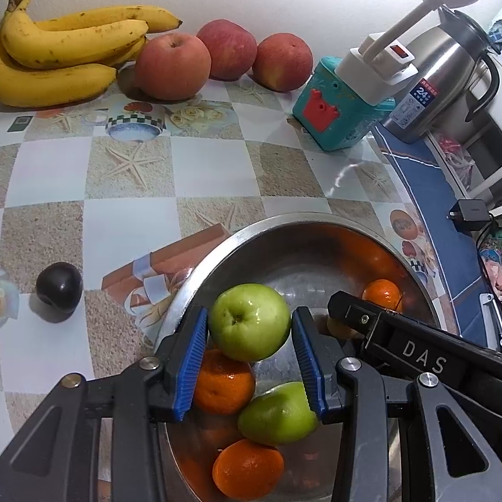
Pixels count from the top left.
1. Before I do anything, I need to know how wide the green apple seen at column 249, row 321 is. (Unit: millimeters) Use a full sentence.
The physical width of the green apple seen at column 249, row 321 comes out to 37 millimeters.
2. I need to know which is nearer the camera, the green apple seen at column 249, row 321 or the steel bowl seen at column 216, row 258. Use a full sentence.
Between the green apple seen at column 249, row 321 and the steel bowl seen at column 216, row 258, the one more in the foreground is the green apple.
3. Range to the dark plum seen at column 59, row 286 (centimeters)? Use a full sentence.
The depth of the dark plum seen at column 59, row 286 is 11.6 centimeters.
